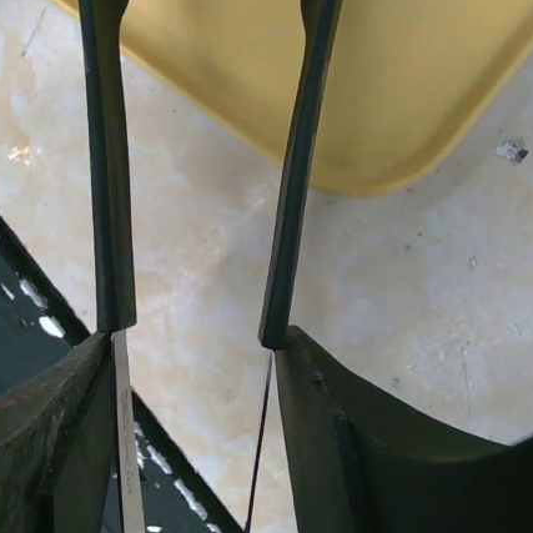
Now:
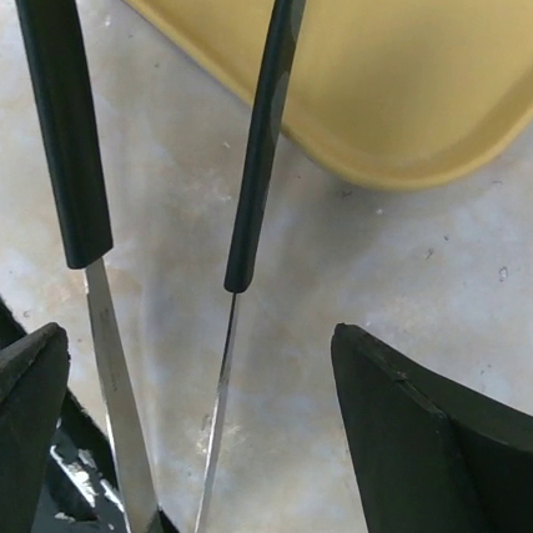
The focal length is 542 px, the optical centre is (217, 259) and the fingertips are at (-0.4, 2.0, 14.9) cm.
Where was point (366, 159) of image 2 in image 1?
[346, 175]
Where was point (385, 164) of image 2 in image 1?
[361, 176]
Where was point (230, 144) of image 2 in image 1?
[233, 168]
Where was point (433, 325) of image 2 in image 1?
[415, 309]
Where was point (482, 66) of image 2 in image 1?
[434, 87]
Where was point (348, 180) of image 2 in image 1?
[333, 193]
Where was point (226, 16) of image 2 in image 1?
[221, 70]
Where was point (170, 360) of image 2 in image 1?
[197, 345]
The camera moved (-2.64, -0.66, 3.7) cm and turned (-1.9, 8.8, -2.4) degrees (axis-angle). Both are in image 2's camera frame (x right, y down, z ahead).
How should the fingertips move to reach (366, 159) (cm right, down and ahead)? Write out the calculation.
Match in image 1: (346, 175)
Lens distortion: small
Corrected for the turn = (346, 175) rotated by (1.9, -8.8, 2.4) degrees = (265, 162)
Shift in x = 265 − 366 = -101 px
Pixels from centre = 265 − 217 = 48 px
Depth = (focal length × move right − pixels from centre × move ahead) / shift = (542 × (-2.64) − 48 × 3.7) / (-101) = (-1430.88 − 177.6) / (-101) = -1608.48 / (-101) = 15.9 cm
Right of the camera = (x − centre x) × depth / focal length = (366 − 217) × 15.9 / 542 = 4.4 cm
Down from the camera = (y − centre y) × depth / focal length = (159 − 259) × 15.9 / 542 = -2.9 cm
Offset = (right, down, depth) − fingertips = (4.4, -2.9, 15.9) − (-0.4, 2.0, 14.9) = (4.8, -4.9, 1.0) cm
Would the fingertips close on that exact spot? no
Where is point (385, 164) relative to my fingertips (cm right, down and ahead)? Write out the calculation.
Match in image 1: (361, 176)
Lens distortion: small
Corrected for the turn = (361, 176) rotated by (1.9, -8.8, 2.4) degrees = (279, 164)
Shift in x = 279 − 385 = -106 px
Pixels from centre = 279 − 217 = 62 px
Depth = (focal length × move right − pixels from centre × move ahead) / shift = (542 × (-2.64) − 62 × 3.7) / (-106) = (-1430.88 − 229.4) / (-106) = -1660.28 / (-106) = 15.7 cm
Right of the camera = (x − centre x) × depth / focal length = (385 − 217) × 15.7 / 542 = 4.9 cm
Down from the camera = (y − centre y) × depth / focal length = (164 − 259) × 15.7 / 542 = -2.8 cm
Offset = (right, down, depth) − fingertips = (4.9, -2.8, 15.7) − (-0.4, 2.0, 14.9) = (5.3, -4.8, 0.8) cm
Would the fingertips close on that exact spot? no
